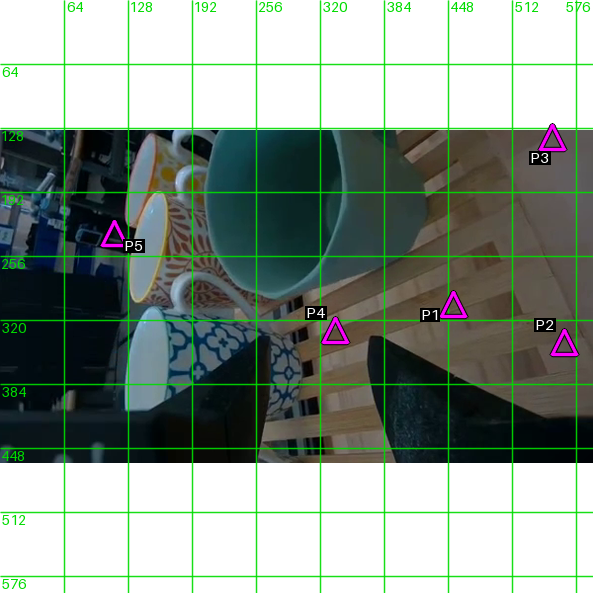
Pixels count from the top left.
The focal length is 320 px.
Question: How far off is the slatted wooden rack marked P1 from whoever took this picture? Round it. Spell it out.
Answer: seventeen centimetres

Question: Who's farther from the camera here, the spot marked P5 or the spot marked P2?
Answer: the spot marked P5

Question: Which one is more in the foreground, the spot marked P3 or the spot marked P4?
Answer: the spot marked P4

